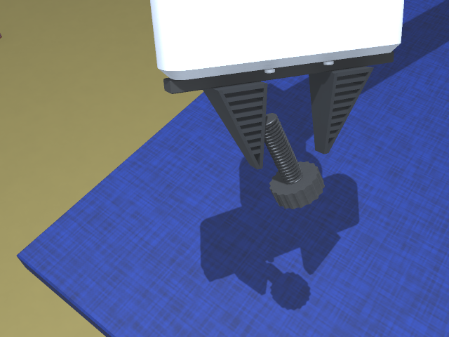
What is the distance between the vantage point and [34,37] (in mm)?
2017

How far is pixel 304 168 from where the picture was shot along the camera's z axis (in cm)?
24.9

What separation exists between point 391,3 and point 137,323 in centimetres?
31.0

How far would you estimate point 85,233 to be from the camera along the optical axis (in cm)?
43.7

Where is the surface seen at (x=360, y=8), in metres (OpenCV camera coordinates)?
(0.067, -0.078, 0.218)

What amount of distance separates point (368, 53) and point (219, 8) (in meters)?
0.090

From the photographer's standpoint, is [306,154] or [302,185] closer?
[302,185]

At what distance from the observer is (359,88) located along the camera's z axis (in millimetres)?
236

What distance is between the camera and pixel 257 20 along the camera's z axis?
0.644 feet

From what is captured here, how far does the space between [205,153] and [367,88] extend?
0.232 metres

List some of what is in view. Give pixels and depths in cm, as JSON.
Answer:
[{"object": "bolt", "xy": [292, 176], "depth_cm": 24.1}]

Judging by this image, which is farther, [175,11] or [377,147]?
[377,147]

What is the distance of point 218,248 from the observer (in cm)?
42.6

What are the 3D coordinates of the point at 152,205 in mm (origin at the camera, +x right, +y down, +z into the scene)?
(-74, 38, 458)

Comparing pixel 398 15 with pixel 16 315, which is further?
pixel 16 315

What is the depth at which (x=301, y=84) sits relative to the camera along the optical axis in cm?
57.5

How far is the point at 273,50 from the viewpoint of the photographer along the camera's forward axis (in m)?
0.204

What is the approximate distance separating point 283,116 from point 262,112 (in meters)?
0.329
